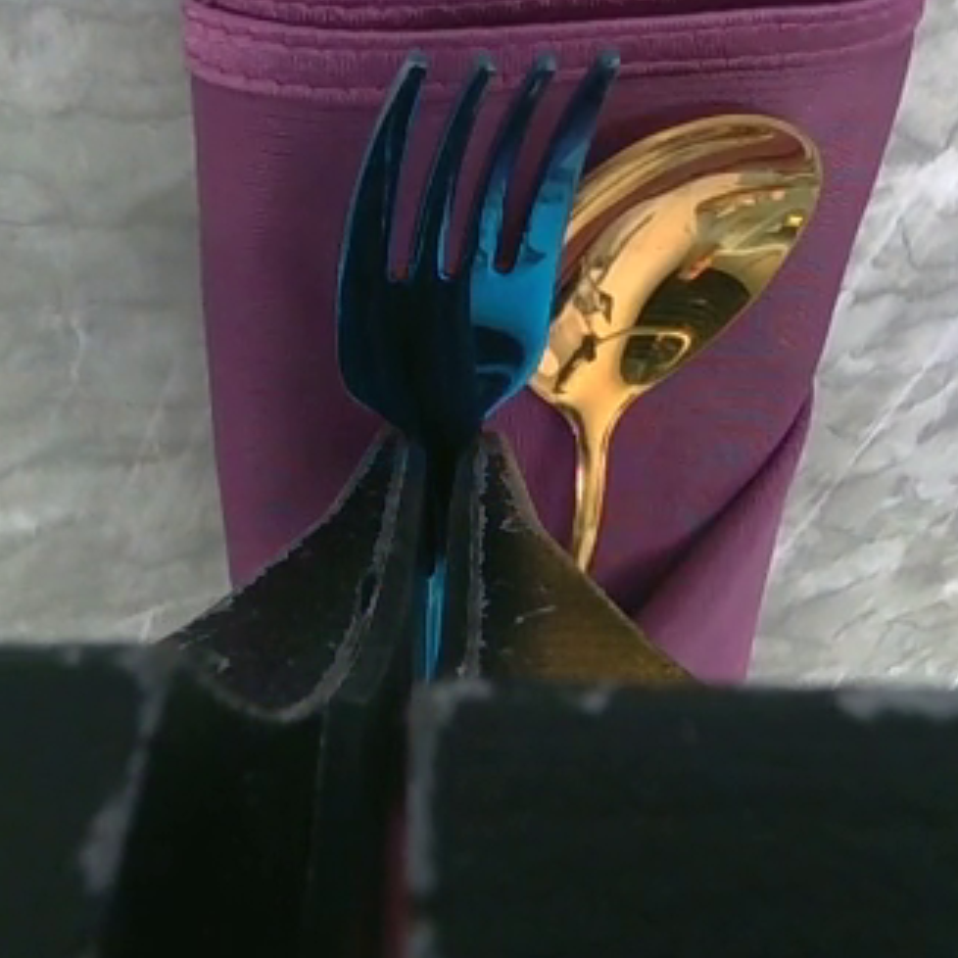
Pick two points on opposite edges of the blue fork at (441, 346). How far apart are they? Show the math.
True size ≈ 2.2 cm
Edge pixels: (339, 320), (530, 370)
Size in pixels = sqrt((530 - 339)^2 + (370 - 320)^2) = 197 px
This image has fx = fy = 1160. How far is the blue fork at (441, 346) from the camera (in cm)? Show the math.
Distance = focal length * true size / size in pixels = 1160 * 2.2 / 197 = 13.0 cm
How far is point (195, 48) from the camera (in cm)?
12.1
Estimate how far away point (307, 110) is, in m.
0.117
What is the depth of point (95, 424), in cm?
15.0
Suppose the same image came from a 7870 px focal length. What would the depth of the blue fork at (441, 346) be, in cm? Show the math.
Distance = focal length * true size / size in pixels = 7870 * 2.2 / 197 = 87.9 cm
